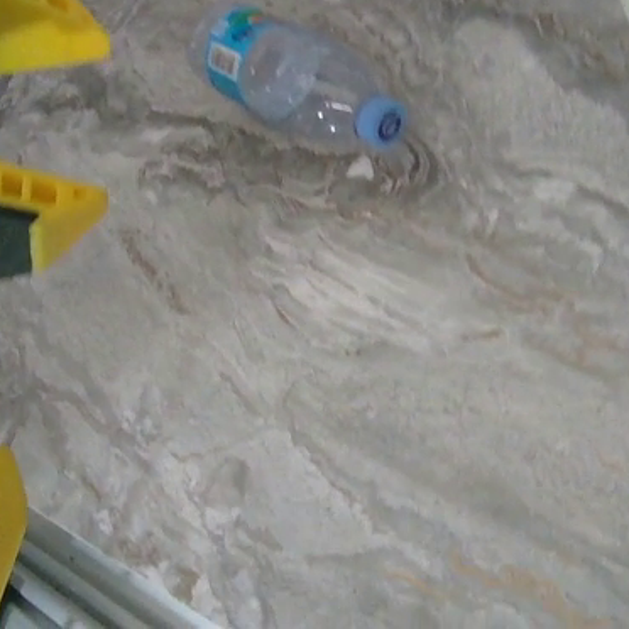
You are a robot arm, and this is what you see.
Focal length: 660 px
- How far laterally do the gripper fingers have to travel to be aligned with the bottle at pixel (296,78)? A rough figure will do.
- 3 centimetres to the left, approximately.
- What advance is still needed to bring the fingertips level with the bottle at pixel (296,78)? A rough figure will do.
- 37 centimetres in the pointing direction.
